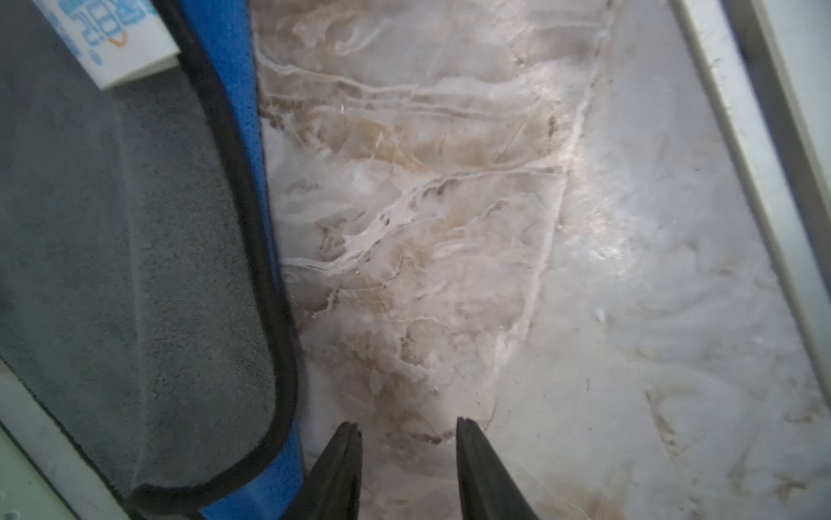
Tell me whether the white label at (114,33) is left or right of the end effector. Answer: left
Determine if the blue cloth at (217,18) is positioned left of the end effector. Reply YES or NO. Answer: YES
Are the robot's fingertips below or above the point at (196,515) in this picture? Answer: above
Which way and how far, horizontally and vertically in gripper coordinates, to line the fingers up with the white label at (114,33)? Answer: left: 0.096m and up: 0.108m
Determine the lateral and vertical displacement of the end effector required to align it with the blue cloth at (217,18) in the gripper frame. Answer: left: 0.077m and up: 0.118m
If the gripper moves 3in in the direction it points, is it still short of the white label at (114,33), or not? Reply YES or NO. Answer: NO
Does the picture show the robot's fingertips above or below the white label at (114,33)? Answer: below
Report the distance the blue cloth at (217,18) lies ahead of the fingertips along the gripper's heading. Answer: 0.082m
